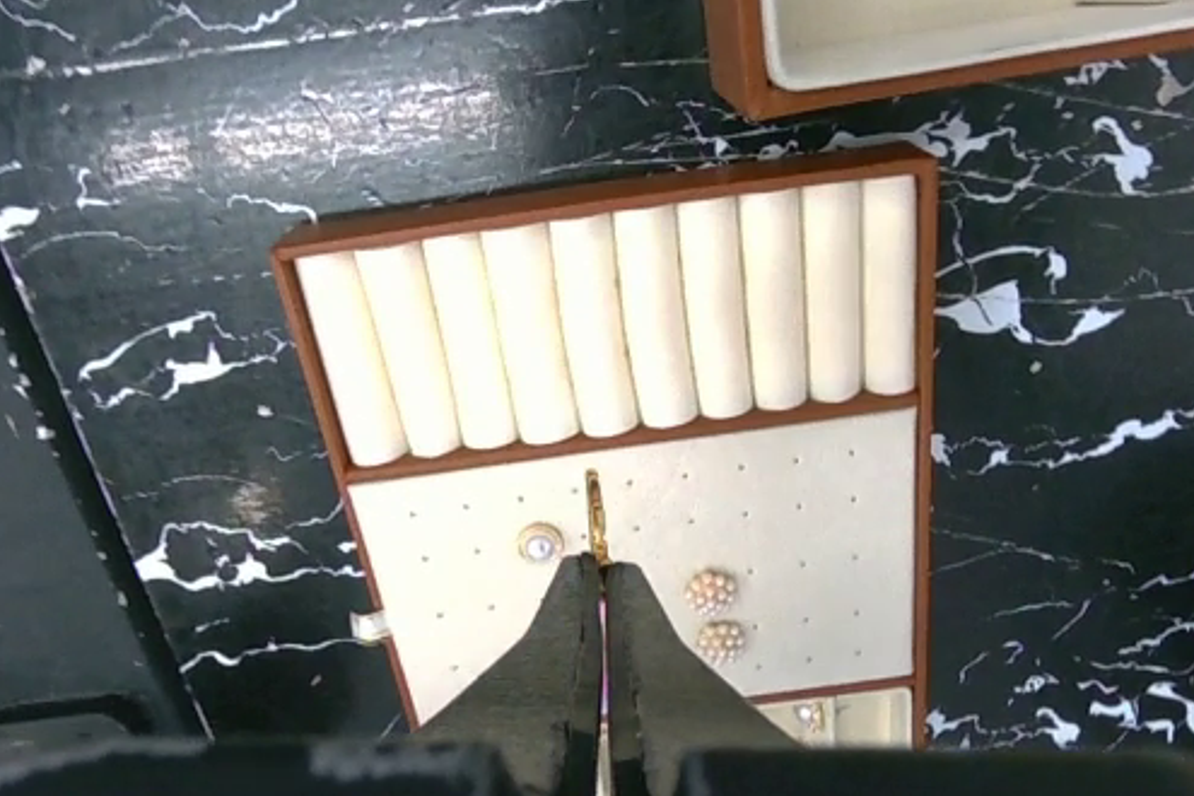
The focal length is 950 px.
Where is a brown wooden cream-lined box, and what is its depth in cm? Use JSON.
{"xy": [707, 336], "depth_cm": 23.4}
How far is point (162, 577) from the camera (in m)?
0.29
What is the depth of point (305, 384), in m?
0.26
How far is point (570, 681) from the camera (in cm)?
9.4
